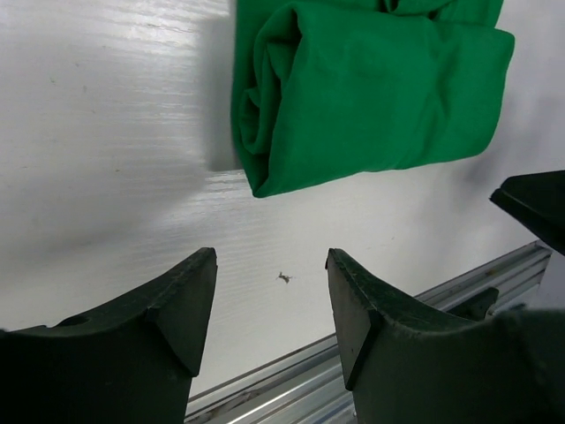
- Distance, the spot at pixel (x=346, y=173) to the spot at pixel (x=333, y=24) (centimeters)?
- approx. 7.5 cm
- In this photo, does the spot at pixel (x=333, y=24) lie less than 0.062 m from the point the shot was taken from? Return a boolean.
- false
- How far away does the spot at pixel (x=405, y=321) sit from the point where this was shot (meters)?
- approx. 0.071 m
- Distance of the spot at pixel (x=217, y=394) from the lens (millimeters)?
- approx. 234 mm
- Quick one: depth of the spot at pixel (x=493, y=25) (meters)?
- approx. 0.266 m
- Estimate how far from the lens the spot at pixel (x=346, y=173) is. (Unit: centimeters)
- approx. 18.8 cm
